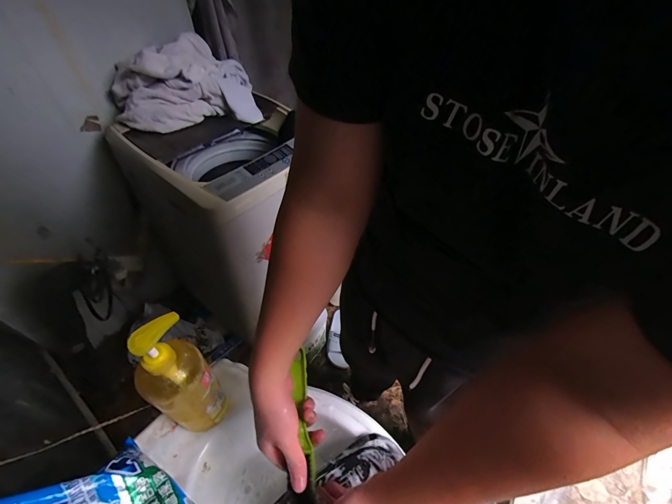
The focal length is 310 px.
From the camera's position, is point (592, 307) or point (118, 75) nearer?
point (592, 307)

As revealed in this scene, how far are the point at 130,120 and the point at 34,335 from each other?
791mm

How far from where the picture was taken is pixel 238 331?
4.419ft

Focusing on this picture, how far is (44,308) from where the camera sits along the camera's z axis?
100.3 cm

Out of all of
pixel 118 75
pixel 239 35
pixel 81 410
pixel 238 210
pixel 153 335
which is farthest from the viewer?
pixel 239 35

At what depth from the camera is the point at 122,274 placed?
894 mm

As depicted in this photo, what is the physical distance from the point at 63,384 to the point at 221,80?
1108 mm

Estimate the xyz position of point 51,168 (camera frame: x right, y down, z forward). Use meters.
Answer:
(-1.157, -0.338, 1.252)

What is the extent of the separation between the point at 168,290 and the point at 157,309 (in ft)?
0.742

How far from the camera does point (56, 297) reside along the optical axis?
1.005 m

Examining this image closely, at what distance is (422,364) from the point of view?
1.537 feet

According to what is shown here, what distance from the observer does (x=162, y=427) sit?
1.722ft

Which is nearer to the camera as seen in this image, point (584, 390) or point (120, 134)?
point (584, 390)

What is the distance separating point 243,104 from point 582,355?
101.0 centimetres

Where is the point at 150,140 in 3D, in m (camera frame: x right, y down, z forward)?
(-0.513, -0.308, 0.851)

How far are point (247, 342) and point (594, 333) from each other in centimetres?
128.8

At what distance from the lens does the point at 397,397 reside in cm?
123.9

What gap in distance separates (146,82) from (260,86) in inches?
22.51

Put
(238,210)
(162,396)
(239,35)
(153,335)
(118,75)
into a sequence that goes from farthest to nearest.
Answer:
(239,35) > (118,75) > (238,210) > (162,396) > (153,335)

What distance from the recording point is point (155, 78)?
836 millimetres

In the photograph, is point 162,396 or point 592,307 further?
point 162,396

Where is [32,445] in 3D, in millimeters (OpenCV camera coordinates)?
(-622, 397, 632)

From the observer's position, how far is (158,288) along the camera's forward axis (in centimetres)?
143.0
